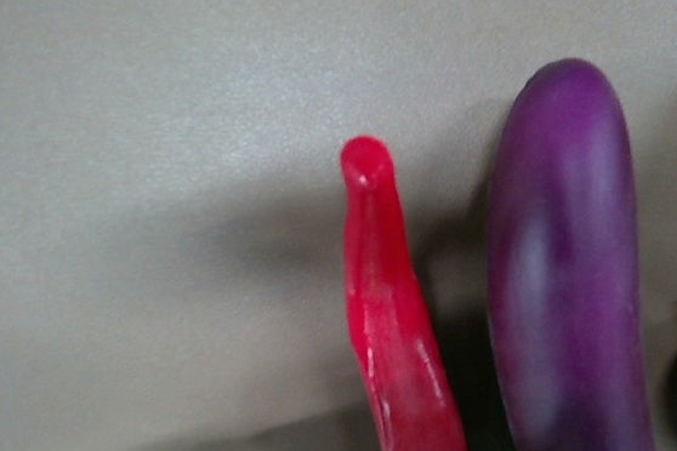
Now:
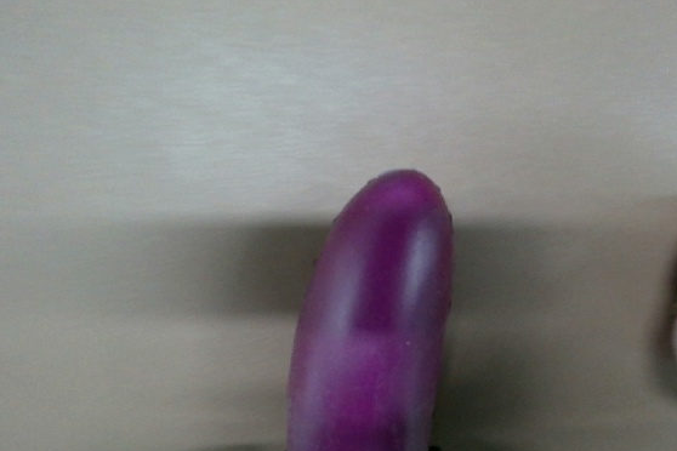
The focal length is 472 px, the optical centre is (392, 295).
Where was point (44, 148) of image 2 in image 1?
[115, 196]
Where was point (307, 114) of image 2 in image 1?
[346, 76]
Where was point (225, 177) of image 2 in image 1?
[286, 167]
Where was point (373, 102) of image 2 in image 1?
[406, 41]
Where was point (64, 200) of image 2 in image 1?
[148, 240]
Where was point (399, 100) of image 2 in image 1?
[432, 28]
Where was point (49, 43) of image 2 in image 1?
[88, 93]
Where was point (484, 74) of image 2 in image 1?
out of view
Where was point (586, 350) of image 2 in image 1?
out of view
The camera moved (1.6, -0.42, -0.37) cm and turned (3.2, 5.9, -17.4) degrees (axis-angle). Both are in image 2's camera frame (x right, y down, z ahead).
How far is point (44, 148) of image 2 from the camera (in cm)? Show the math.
Same point in image 1: (115, 196)
Lens distortion: small
With the camera's turn undone = (115, 196) rotated by (-3.2, -5.9, 17.4) degrees = (93, 128)
Parallax in x = 93 − 44 = 49 px
Pixels from centre = 93 − 392 = -299 px
Depth = (focal length × move right − pixels from centre × move ahead) ÷ parallax = (472 × 1.6 − (-299) × (-0.37)) ÷ 49 = (755.2 − 110.63) ÷ 49 = 644.57 ÷ 49 = 13.2 cm
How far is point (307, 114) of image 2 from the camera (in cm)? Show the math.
Same point in image 1: (346, 76)
Lens distortion: small
With the camera's turn undone = (346, 76) rotated by (-3.2, -5.9, 17.4) degrees = (362, 94)
Parallax in x = 362 − 307 = 55 px
Pixels from centre = 362 − 392 = -30 px
Depth = (focal length × move right − pixels from centre × move ahead) ÷ parallax = (472 × 1.6 − (-30) × (-0.37)) ÷ 55 = (755.2 − 11.1) ÷ 55 = 744.1 ÷ 55 = 13.5 cm
